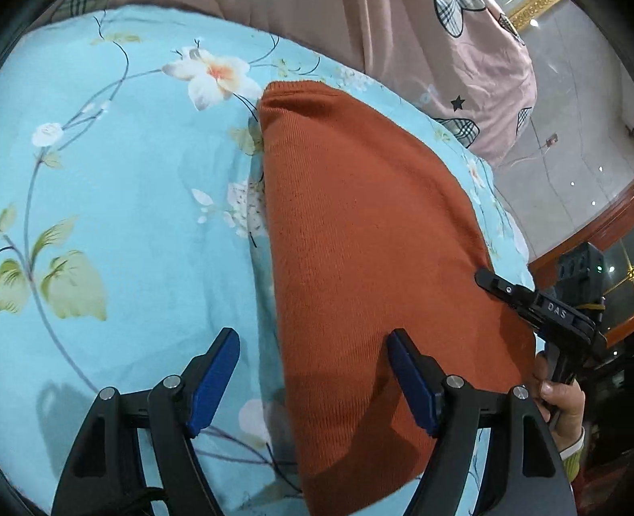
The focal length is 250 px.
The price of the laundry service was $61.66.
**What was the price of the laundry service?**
The laundry service was priced at $61.66.

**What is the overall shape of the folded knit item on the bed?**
It is roughly rectangular with rounded upper corners.

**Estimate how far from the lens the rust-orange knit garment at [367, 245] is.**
I'd say 137 millimeters.

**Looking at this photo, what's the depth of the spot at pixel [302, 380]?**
I'd estimate 96 millimeters.

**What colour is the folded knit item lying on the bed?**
Rust orange

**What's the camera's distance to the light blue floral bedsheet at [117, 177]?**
Roughly 102 millimeters from the viewpoint.

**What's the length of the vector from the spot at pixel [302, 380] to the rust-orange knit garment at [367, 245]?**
The distance is about 80 millimeters.

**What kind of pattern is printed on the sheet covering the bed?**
Flowers, leaves and branches

